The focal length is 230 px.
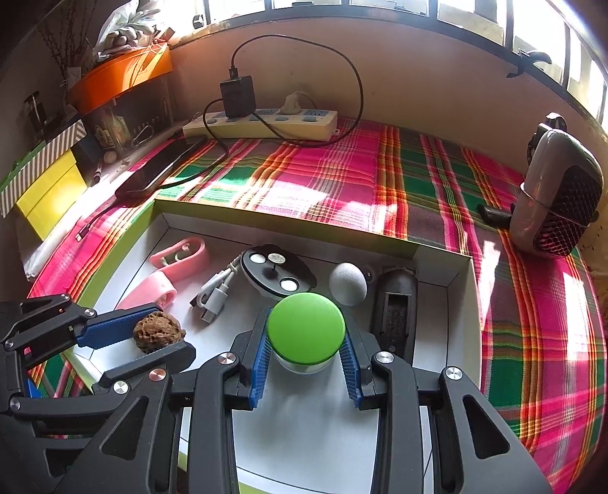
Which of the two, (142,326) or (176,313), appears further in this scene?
(176,313)

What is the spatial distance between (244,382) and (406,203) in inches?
7.71

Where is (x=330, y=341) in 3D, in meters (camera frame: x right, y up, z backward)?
(0.012, -0.035, -0.091)

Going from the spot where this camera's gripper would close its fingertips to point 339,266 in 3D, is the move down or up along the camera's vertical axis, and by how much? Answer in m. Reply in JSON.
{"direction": "up", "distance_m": 0.030}

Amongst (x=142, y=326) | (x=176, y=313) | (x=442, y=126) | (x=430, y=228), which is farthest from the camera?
(x=442, y=126)

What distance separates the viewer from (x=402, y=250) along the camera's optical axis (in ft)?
0.43

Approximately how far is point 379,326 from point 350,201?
126 millimetres

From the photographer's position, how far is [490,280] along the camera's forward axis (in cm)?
14.6

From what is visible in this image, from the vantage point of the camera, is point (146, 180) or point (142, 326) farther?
point (146, 180)

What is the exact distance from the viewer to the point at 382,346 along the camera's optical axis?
0.10m

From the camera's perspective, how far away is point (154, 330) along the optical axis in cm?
9.7

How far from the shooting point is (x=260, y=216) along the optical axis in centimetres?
14.7

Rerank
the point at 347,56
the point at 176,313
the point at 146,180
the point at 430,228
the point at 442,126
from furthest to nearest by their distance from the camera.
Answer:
the point at 442,126 → the point at 347,56 → the point at 146,180 → the point at 430,228 → the point at 176,313

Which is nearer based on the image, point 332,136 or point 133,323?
point 133,323

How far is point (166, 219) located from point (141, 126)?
37.1 centimetres

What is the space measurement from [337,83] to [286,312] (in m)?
0.39

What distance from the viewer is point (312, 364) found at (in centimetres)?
8.6

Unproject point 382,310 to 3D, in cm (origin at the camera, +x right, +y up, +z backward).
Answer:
(4.3, -2.9, -11.6)

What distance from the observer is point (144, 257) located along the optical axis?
0.17 meters

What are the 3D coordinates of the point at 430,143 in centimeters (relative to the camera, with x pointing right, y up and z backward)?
(20.5, 17.8, -30.2)

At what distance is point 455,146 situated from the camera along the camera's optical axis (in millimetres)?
304

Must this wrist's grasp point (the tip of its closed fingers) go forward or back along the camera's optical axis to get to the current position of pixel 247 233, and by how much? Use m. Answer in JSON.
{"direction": "forward", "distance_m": 0.033}

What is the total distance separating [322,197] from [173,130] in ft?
1.42

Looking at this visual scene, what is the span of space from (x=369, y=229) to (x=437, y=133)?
0.984 feet

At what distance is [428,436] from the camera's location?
0.08 metres

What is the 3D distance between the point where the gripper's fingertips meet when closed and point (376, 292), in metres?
0.04

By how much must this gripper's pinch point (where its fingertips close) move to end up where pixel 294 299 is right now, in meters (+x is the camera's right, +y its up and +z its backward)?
(-0.005, 0.017, 0.027)
